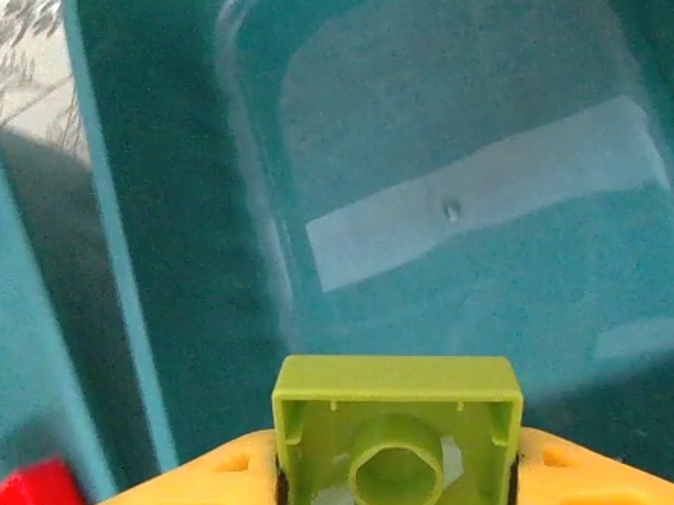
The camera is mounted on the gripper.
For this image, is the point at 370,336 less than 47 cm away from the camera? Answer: yes
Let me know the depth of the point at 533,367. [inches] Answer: It's 7.2 in away.
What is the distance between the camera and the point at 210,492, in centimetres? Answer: Close to 7.4 cm.
